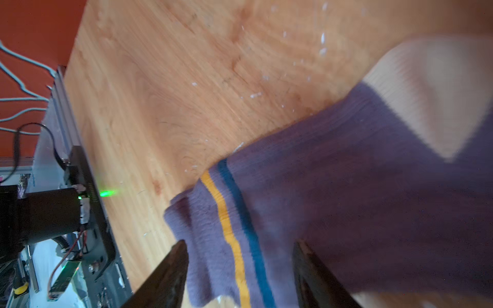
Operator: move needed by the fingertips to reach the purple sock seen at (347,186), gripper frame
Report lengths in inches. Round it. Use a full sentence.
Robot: For the jaws to reach the purple sock seen at (347,186), they need to travel 2 in right, 1 in up and 0 in forward.
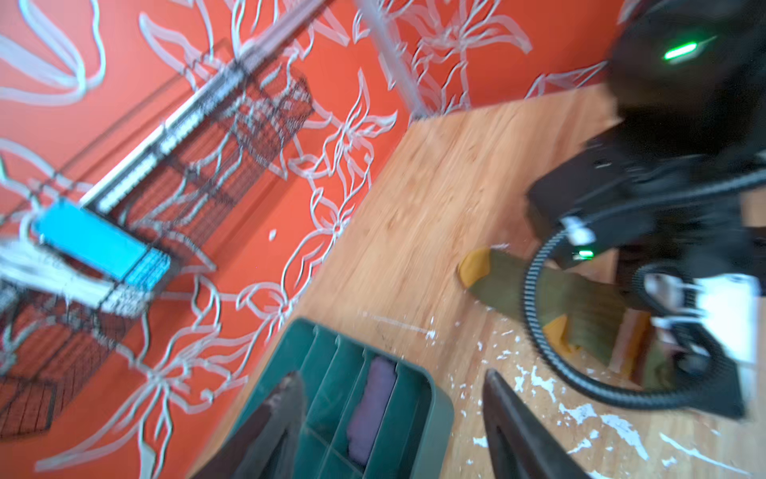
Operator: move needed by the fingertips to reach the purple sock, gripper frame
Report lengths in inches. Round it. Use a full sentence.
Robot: For the jaws to reach the purple sock, they need to travel 1 in left, 10 in down and 6 in forward.
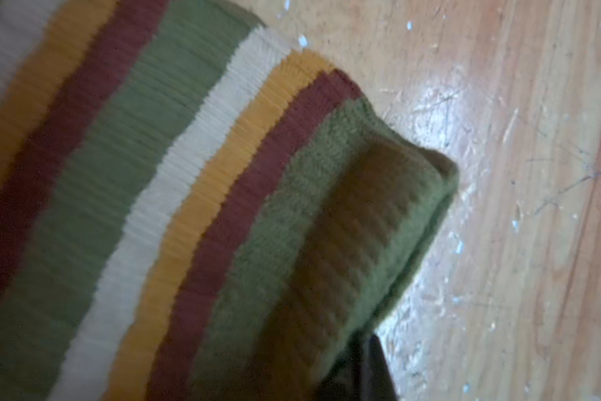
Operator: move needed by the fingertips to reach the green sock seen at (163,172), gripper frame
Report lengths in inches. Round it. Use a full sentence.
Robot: For the jaws to reach the green sock seen at (163,172), they need to travel 2 in left, 2 in up and 1 in forward.
